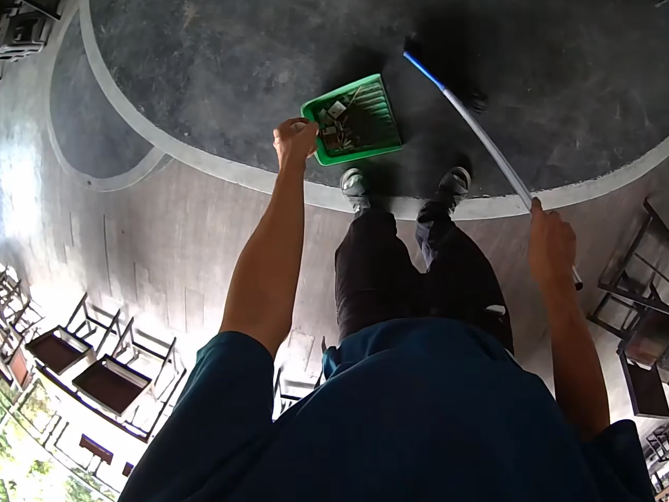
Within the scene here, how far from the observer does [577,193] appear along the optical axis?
1093 mm

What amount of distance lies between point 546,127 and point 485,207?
42.8 cm

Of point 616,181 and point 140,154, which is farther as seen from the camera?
point 140,154

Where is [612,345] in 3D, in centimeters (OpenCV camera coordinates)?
(224.7, 75.6, 182.7)

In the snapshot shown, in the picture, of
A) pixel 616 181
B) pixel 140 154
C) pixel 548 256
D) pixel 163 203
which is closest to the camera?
pixel 548 256

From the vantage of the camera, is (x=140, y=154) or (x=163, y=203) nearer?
(x=140, y=154)

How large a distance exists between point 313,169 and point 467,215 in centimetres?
64.1

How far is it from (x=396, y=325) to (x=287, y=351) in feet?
5.890

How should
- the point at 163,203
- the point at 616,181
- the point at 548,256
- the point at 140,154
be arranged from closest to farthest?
1. the point at 548,256
2. the point at 616,181
3. the point at 140,154
4. the point at 163,203

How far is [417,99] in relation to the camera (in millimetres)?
1097

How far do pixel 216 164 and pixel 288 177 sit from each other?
1.018 m

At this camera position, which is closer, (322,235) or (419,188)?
(419,188)

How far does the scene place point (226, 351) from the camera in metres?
0.239

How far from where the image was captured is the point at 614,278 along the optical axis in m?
1.420

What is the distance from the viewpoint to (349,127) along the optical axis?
1152 mm

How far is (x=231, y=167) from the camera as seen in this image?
1.282 meters

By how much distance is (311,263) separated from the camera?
180.4 cm

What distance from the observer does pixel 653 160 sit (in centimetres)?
96.2

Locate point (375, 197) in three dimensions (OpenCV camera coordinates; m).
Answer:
(0.158, -0.207, 1.241)

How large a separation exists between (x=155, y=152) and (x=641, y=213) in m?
2.807

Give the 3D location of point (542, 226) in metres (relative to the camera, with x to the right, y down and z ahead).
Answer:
(0.289, -0.038, 0.384)

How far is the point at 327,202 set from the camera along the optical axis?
1.271m

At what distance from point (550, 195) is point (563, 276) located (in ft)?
3.299
